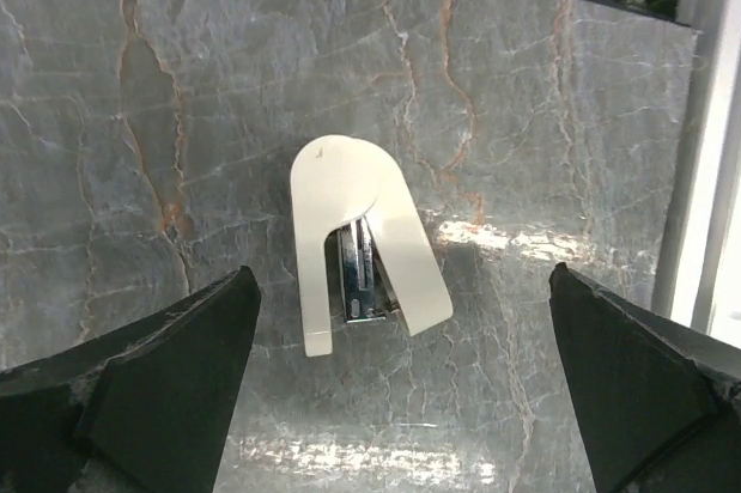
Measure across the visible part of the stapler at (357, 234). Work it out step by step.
Real span ≈ 5.5 cm
Edge pixels: (335, 136), (376, 317)
Span in pixels = √((376 - 335)² + (317 - 136)²) = 186 px
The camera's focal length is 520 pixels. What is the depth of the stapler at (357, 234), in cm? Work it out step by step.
Distance = focal length · real span / span in pixels = 520 · 5.5 / 186 = 15.4 cm
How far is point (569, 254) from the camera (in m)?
0.19
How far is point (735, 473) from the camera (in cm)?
6.7
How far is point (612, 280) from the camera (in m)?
0.19
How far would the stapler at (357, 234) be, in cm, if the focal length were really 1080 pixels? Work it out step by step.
Distance = focal length · real span / span in pixels = 1080 · 5.5 / 186 = 31.9 cm
